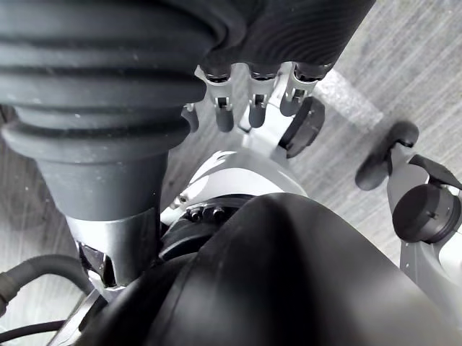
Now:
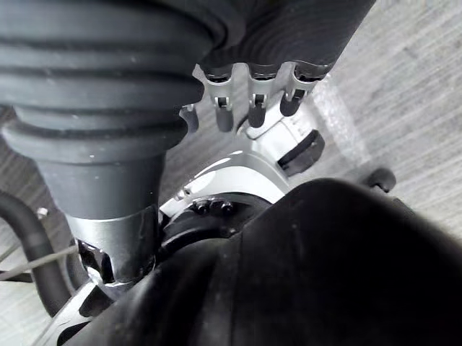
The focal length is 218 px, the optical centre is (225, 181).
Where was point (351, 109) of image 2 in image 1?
[344, 73]
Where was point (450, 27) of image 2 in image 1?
out of view
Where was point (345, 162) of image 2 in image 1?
[356, 129]
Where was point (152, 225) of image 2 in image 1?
on the gripper
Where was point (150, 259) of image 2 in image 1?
on the gripper
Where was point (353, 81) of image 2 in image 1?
hidden
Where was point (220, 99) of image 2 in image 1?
on the gripper
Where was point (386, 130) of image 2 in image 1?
[390, 81]
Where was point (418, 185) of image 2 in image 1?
[446, 127]
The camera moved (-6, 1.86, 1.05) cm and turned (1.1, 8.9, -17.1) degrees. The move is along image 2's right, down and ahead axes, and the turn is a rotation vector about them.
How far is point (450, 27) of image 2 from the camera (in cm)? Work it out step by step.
In image 1: out of view, so can't triangulate
Estimated depth ≈ 46.3 cm
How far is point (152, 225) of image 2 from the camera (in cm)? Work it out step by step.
In image 1: it moves with the camera, so can't triangulate
Estimated depth ≈ 7.8 cm
